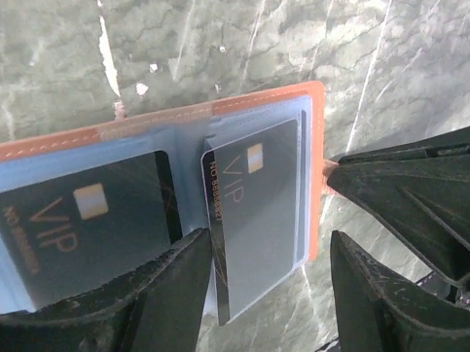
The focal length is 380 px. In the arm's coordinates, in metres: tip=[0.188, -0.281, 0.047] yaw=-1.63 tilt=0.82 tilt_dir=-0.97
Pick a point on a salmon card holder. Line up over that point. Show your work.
Salmon card holder: pixel (80, 204)
Spot straight below the gripper: (250, 216)
Gap right in the image ≈ -0.065 m
Gap up in the image ≈ 0.024 m
Image right, in the arm's axes = (cos(yaw), sin(yaw)) = (cos(-1.63), sin(-1.63)) = (-0.059, -0.998)
Image up, in the arm's axes = (-sin(yaw), cos(yaw)) = (0.998, -0.059)
Move = gap right × image right + gap up × image up = -0.065 × (-0.059, -0.998) + 0.024 × (0.998, -0.059) = (0.028, 0.063) m
New position = tip + move = (0.188, -0.281) + (0.028, 0.063) = (0.216, -0.218) m
Length of the move = √(0.028² + 0.063²) = 0.069 m
Lined up to begin with (within 0.02 m)? 0.069 ≥ 0.02, so no
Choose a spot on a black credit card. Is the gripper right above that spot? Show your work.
Black credit card: pixel (80, 228)
Spot straight below the gripper: (250, 216)
Gap right in the image ≈ -0.066 m
Gap up in the image ≈ 0.016 m, after correcting for the viewing angle (in raw pixels, the point is below the landing spot)
Image right, in the arm's axes = (cos(yaw), sin(yaw)) = (cos(-1.63), sin(-1.63)) = (-0.059, -0.998)
Image up, in the arm's axes = (-sin(yaw), cos(yaw)) = (0.998, -0.059)
Move = gap right × image right + gap up × image up = -0.066 × (-0.059, -0.998) + 0.016 × (0.998, -0.059) = (0.020, 0.065) m
New position = tip + move = (0.188, -0.281) + (0.020, 0.065) = (0.208, -0.216) m
Length of the move = √(0.020² + 0.065²) = 0.068 m
Lined up (within 0.02 m)? 0.068 ≥ 0.02, so no
